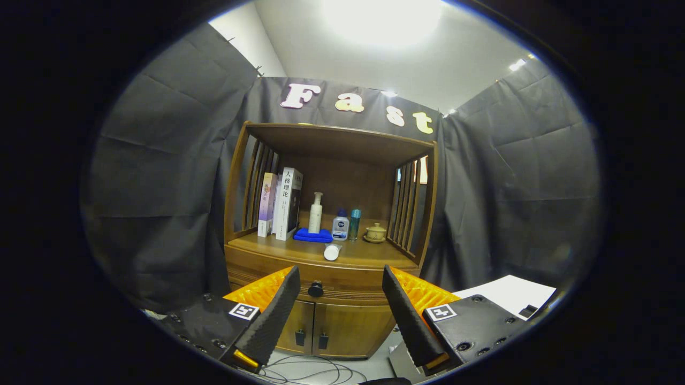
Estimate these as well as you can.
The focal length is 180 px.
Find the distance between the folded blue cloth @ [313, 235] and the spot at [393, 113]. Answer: Approximately 136.7 cm
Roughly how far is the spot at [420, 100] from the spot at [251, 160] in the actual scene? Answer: Approximately 179.1 cm
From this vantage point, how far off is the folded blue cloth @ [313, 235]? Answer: Approximately 59.1 cm
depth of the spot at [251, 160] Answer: Approximately 50.1 cm
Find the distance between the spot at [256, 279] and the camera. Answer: Approximately 37.2 cm
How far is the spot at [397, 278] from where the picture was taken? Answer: Approximately 11.7 cm
